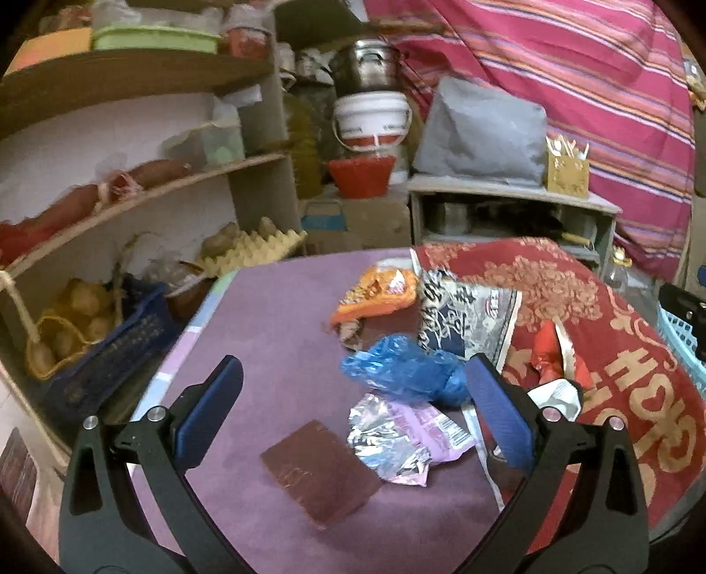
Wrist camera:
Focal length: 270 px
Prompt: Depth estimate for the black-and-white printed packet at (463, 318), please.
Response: That's 24.5 centimeters.

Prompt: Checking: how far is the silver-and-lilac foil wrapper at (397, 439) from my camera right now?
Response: The depth is 17.1 centimeters.

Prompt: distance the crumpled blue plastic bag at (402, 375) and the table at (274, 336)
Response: Roughly 21.4 centimeters in a straight line.

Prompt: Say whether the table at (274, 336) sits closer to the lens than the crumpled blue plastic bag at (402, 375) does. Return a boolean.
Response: false

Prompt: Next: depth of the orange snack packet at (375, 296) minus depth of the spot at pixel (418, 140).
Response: Something like -71.7 centimeters.

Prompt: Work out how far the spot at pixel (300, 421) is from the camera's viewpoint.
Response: Looks like 22.4 centimeters.

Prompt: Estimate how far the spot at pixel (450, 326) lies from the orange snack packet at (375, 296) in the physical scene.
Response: It comes to 7.9 centimeters.

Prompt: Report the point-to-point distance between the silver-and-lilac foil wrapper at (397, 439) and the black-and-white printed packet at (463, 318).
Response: roughly 13.1 centimeters

